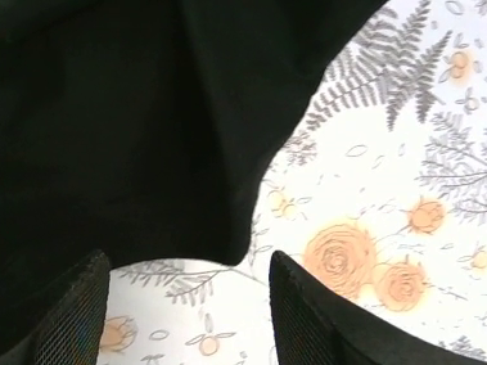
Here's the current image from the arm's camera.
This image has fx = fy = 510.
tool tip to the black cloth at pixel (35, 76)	10 centimeters
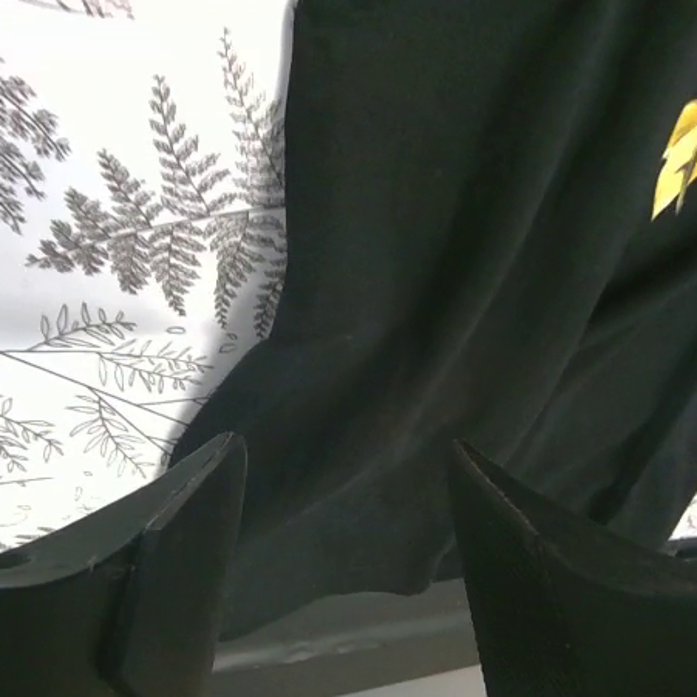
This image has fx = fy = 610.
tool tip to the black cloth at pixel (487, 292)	7 centimeters
